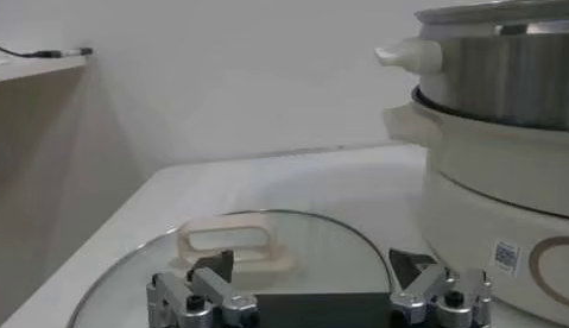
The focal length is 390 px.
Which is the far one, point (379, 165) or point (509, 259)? point (379, 165)
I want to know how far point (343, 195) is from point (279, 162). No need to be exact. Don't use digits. eighteen centimetres
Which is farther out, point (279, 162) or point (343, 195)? point (279, 162)
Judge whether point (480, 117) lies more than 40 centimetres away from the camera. nope
